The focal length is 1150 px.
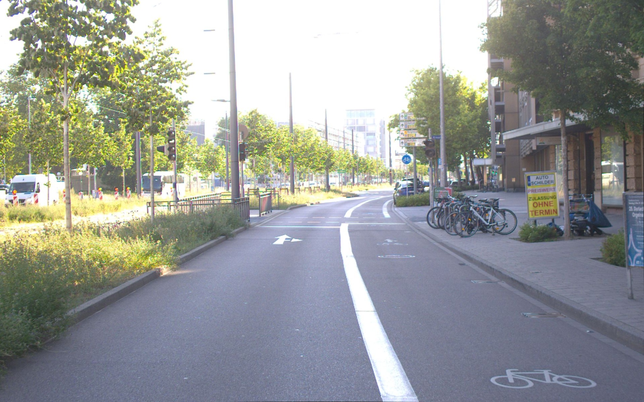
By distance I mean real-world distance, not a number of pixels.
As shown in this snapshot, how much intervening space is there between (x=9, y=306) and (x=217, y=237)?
17.4 m

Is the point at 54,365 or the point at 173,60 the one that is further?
the point at 173,60

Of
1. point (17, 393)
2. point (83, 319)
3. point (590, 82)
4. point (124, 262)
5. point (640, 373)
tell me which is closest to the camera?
point (17, 393)

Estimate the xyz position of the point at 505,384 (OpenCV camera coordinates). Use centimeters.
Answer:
(146, 146, 901)

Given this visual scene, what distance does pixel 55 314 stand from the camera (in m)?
10.5

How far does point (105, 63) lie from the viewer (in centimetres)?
1921

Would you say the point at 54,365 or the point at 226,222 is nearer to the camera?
the point at 54,365

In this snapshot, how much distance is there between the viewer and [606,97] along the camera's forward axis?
2688 centimetres

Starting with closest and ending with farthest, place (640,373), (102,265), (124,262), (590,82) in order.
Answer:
(640,373)
(102,265)
(124,262)
(590,82)

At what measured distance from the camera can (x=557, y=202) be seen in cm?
3129

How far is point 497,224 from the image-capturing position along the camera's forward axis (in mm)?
30387

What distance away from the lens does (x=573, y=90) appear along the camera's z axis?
88.4 ft

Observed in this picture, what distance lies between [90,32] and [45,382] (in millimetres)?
11506

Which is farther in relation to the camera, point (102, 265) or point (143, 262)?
point (143, 262)

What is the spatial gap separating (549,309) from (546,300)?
3.42ft

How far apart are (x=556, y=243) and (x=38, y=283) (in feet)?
54.0

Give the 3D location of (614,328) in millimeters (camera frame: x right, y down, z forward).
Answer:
(2999, 1327, 11690)

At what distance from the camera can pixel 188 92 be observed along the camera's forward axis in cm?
2959

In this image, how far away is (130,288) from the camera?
1519cm

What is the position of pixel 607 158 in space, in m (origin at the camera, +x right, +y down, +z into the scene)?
(10.34, -1.38, 41.38)

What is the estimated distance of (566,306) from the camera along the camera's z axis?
1421cm

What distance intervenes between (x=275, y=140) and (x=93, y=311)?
4907cm

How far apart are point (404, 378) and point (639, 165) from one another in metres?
30.1
